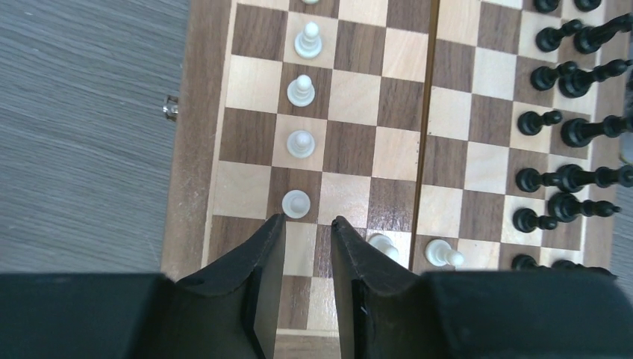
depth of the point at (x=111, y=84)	19.9 cm.
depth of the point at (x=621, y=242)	24.7 cm.
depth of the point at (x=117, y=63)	20.0 cm.
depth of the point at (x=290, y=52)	18.9 cm.
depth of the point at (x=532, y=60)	21.1 cm.
